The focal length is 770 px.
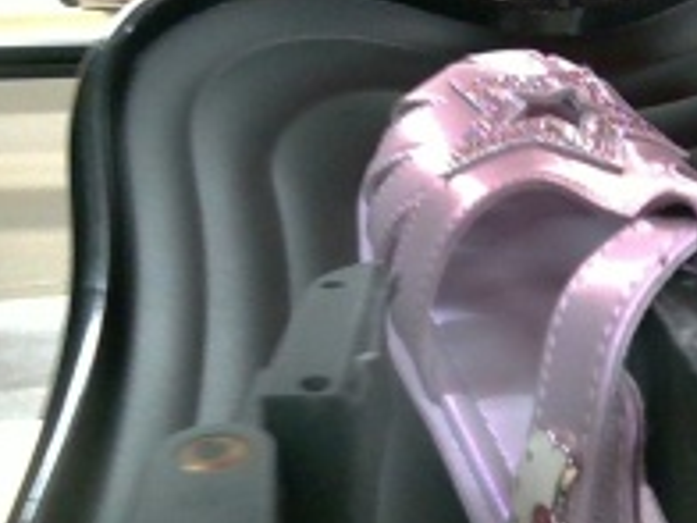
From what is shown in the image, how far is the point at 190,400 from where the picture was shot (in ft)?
0.55

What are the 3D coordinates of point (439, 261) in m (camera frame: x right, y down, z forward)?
(0.016, 0.000, 0.132)

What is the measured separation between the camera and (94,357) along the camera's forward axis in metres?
0.16

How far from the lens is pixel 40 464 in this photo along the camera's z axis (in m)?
0.15

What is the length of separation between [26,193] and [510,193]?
1169 mm

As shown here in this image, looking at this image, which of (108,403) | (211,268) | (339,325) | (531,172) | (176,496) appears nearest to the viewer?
(176,496)

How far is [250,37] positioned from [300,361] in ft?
0.57

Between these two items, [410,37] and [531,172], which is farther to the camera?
[410,37]

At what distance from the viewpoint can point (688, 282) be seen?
9.0 centimetres

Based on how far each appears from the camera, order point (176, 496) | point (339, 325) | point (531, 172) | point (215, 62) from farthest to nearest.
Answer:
point (215, 62) > point (531, 172) > point (339, 325) > point (176, 496)

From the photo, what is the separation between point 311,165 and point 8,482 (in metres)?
0.26

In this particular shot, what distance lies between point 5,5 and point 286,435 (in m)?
1.30

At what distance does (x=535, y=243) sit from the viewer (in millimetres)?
143

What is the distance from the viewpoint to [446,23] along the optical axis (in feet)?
0.79

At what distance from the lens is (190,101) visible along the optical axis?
0.23 m

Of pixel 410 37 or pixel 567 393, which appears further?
pixel 410 37

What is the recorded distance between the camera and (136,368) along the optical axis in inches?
6.73

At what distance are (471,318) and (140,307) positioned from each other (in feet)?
0.26

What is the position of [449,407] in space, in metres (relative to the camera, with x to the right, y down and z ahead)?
(0.017, 0.024, 0.128)

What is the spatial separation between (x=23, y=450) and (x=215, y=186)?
0.845 feet

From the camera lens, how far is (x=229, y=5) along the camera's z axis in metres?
0.25

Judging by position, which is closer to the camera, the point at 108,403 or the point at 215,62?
the point at 108,403

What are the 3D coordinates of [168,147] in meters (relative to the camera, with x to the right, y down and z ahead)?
(-0.048, -0.031, 0.216)
